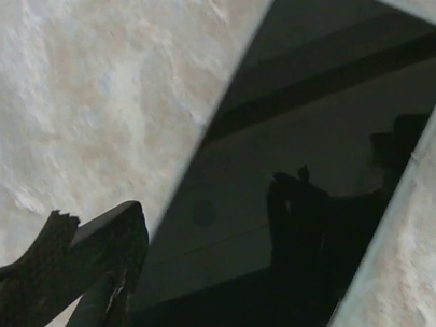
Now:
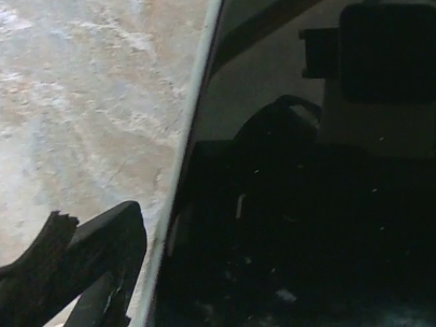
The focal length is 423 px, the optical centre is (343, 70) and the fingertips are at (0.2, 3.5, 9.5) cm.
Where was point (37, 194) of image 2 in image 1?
[136, 94]
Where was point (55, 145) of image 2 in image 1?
[155, 67]
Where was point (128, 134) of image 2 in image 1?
[200, 68]
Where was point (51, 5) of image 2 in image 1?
out of view
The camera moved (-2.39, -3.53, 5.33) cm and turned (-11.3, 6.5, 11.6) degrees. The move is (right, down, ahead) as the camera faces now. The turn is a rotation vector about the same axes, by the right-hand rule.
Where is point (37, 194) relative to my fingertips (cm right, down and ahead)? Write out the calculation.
Match in image 1: (136, 94)
Lens distortion: small
Corrected for the turn = (136, 94) rotated by (11.3, -6.5, -11.6) degrees = (75, 59)
Disparity in y = 59 - 194 = -135 px
Pixels from centre = 59 - 70 = -11 px
Depth = (focal length × move down - pixels from centre × move ahead) / disparity = (423 × (-3.53) - (-11) × 5.33) / (-135) = (-1493.19 - (-58.63)) / (-135) = -1434.56 / (-135) = 10.6 cm
Right of the camera = (x - centre x) × depth / focal length = (37 - 343) × 10.6 / 423 = -7.7 cm
Down from the camera = (y - centre y) × depth / focal length = (194 - 70) × 10.6 / 423 = 3.1 cm
Offset = (right, down, depth) - fingertips = (-7.7, 3.1, 10.6) - (0.2, 3.5, 9.5) = (-7.9, -0.4, 1.1) cm
Between the fingers? no
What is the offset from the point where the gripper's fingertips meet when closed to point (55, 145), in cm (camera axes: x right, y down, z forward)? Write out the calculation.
Match in image 1: (155, 67)
Lens distortion: small
Corrected for the turn = (155, 67) rotated by (11.3, -6.5, -11.6) degrees = (86, 26)
Disparity in y = 26 - 145 = -119 px
Pixels from centre = 26 - 70 = -44 px
Depth = (focal length × move down - pixels from centre × move ahead) / disparity = (423 × (-3.53) - (-44) × 5.33) / (-119) = (-1493.19 - (-234.52)) / (-119) = -1258.67 / (-119) = 10.6 cm
Right of the camera = (x - centre x) × depth / focal length = (55 - 343) × 10.6 / 423 = -7.2 cm
Down from the camera = (y - centre y) × depth / focal length = (145 - 70) × 10.6 / 423 = 1.9 cm
Offset = (right, down, depth) - fingertips = (-7.2, 1.9, 10.6) - (0.2, 3.5, 9.5) = (-7.4, -1.6, 1.1) cm
Between the fingers? no
